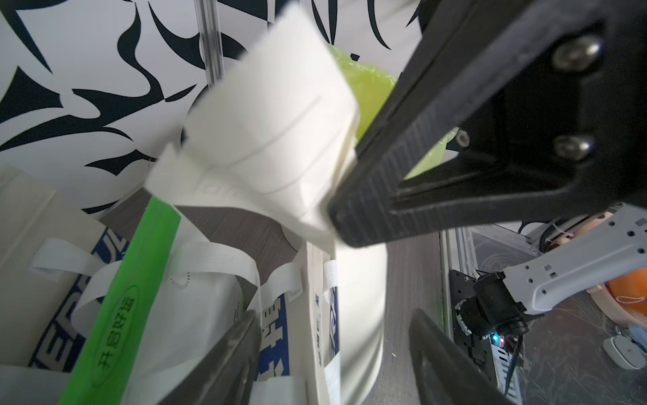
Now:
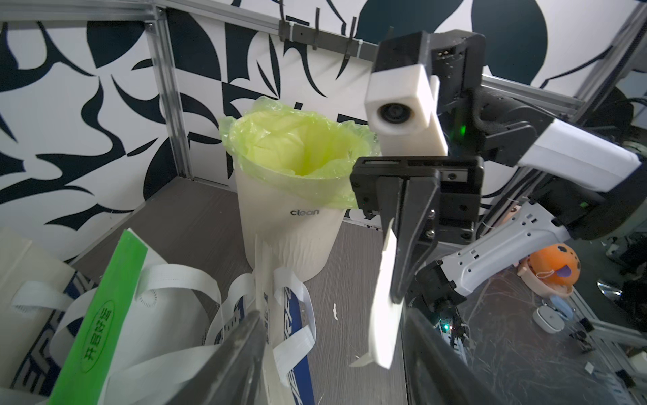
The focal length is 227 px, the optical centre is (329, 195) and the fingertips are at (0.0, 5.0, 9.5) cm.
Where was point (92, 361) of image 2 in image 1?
[108, 369]
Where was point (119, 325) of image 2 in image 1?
[143, 317]
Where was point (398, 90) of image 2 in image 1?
out of view
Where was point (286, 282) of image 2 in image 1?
[336, 281]
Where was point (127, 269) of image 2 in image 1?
[155, 244]
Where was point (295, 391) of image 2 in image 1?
out of view
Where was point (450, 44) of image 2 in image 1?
out of view
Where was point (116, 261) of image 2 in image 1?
[142, 233]
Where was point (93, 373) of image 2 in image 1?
[108, 386]
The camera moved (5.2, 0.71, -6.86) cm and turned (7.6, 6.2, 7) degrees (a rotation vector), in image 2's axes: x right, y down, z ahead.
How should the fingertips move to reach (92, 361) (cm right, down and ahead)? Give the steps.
Match in image 1: (108, 369)
Lens distortion: small
With the camera's turn undone = (108, 369) rotated by (-7.6, -6.2, -7) degrees = (48, 488)
Parallax in y = 488 - 361 = 127 px
Pixels from centre = 488 - 195 = 293 px
Depth = (focal length × move down - pixels from centre × move ahead) / parallax = (227 × 0.71 - 293 × (-6.86)) / 127 = (161.17 - (-2009.98)) / 127 = 2171.15 / 127 = 17.1 cm
Right of the camera ≈ -18.0 cm
Down from the camera ≈ 11.8 cm
From the fingertips = (right, down, depth) - fingertips = (-18.0, 11.8, 17.1) - (0.0, 5.0, 9.5) = (-18.0, 6.8, 7.6) cm
Between the fingers? no
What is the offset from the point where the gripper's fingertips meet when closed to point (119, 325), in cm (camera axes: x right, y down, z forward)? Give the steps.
Match in image 1: (143, 317)
Lens distortion: small
With the camera's turn undone = (143, 317) rotated by (-7.6, -6.2, -7) degrees = (98, 405)
Parallax in y = 405 - 325 = 80 px
Pixels from centre = 405 - 195 = 210 px
Depth = (focal length × move down - pixels from centre × move ahead) / parallax = (227 × 0.71 - 210 × (-6.86)) / 80 = (161.17 - (-1440.6)) / 80 = 1601.77 / 80 = 20.0 cm
Right of the camera ≈ -18.7 cm
Down from the camera ≈ 10.8 cm
From the fingertips = (right, down, depth) - fingertips = (-18.7, 10.8, 20.0) - (0.0, 5.0, 9.5) = (-18.7, 5.8, 10.5) cm
Between the fingers? no
